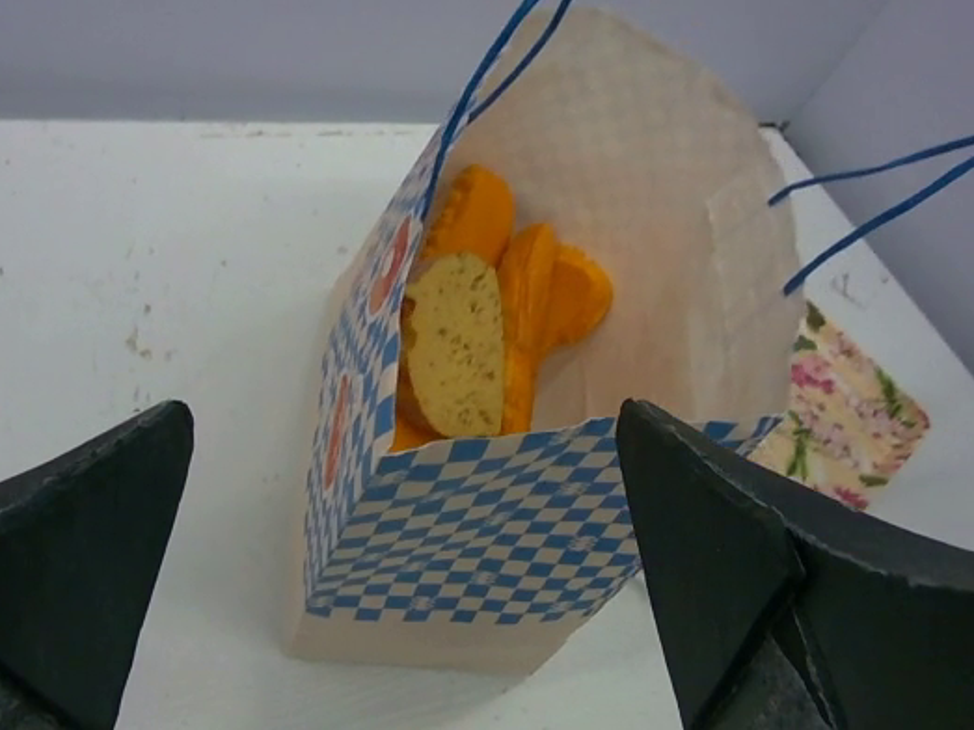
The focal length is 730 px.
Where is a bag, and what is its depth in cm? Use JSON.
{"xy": [451, 554], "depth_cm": 29.9}
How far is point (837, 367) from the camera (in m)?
0.697
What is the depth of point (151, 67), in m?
0.635
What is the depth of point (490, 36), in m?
0.722
